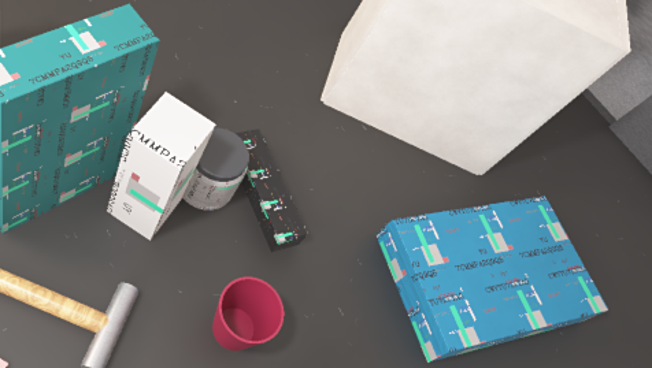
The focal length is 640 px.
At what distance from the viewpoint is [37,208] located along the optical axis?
2.565 ft

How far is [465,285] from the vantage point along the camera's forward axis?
95.9cm

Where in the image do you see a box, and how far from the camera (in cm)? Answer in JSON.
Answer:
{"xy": [270, 196], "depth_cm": 92.0}

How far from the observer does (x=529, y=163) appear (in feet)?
4.039

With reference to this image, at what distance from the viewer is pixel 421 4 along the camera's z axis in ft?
2.968

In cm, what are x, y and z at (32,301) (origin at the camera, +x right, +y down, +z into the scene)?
(-34.9, 14.1, 73.1)

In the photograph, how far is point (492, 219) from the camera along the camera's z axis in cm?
104.4

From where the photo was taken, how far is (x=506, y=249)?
3.360 ft

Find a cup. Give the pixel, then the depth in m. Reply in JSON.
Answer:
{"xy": [247, 313], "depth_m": 0.855}

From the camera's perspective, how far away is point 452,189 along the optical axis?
1122 mm

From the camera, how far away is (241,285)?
806 mm
